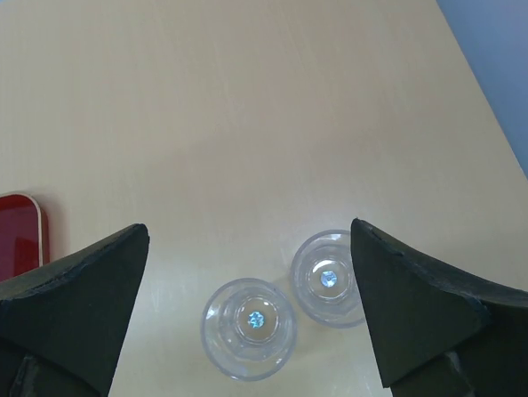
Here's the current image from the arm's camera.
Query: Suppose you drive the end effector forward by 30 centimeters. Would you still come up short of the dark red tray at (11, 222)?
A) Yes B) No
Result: B) No
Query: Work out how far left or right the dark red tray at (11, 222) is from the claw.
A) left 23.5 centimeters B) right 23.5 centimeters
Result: A) left 23.5 centimeters
